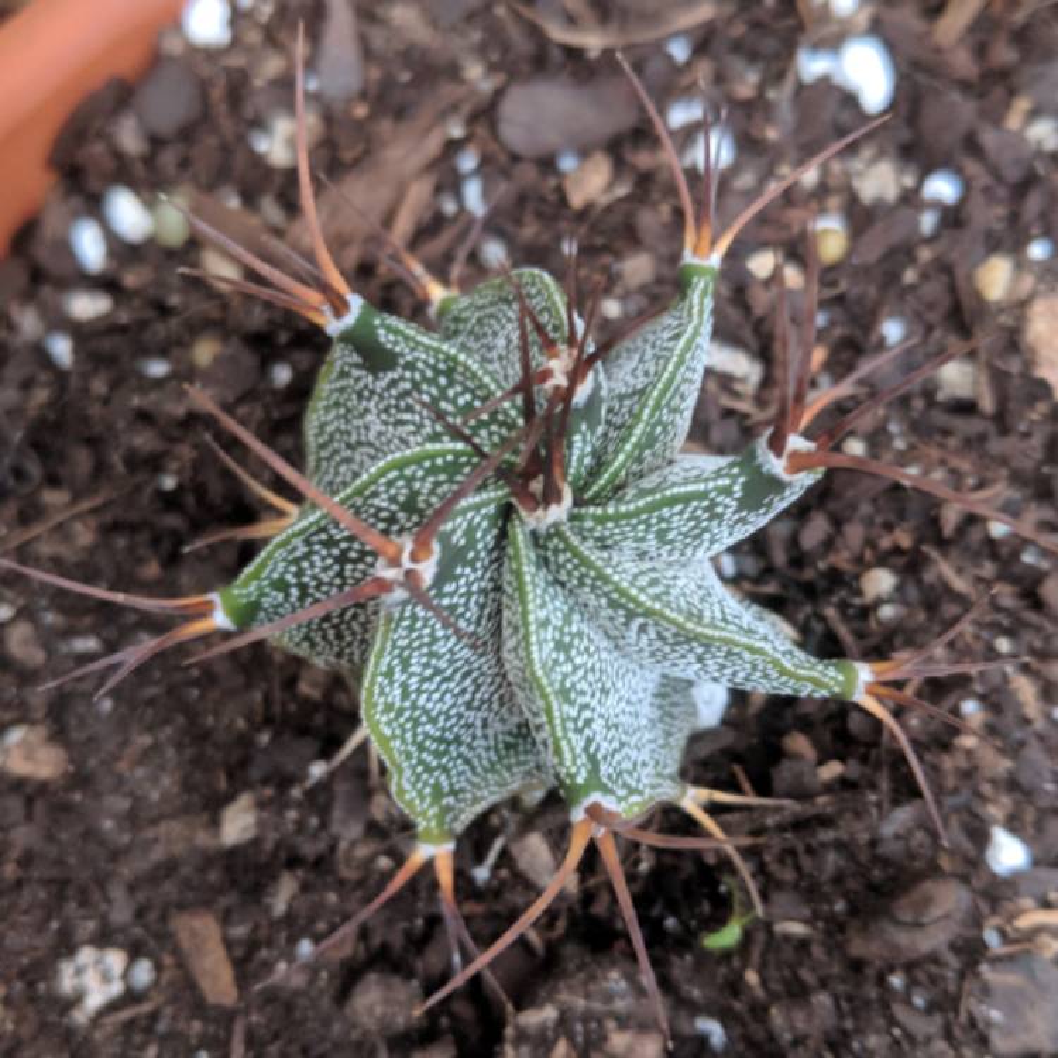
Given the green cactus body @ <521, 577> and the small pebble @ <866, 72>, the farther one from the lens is the small pebble.
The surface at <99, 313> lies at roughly 6 in from the camera.
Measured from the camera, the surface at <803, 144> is 6 in away.
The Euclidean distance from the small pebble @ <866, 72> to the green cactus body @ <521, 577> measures 3 in.
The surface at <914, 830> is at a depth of 5 in.
